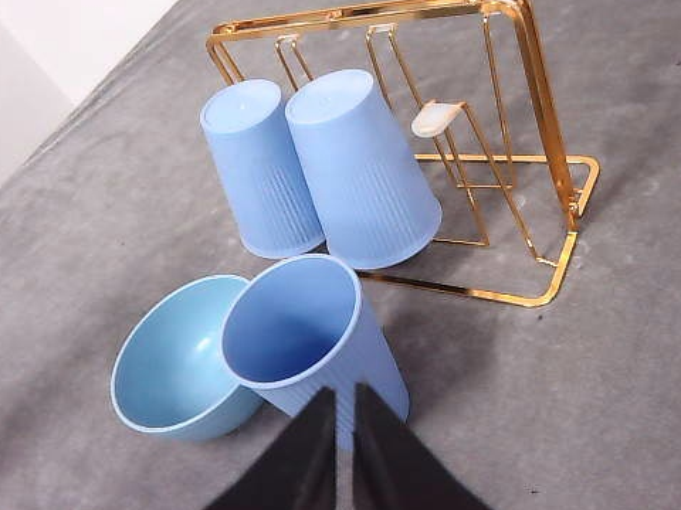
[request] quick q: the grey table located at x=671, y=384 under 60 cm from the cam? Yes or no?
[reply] Yes.
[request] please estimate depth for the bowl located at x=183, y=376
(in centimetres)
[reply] 46.7 cm.
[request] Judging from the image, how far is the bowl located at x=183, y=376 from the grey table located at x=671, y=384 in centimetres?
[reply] 31.7 cm.
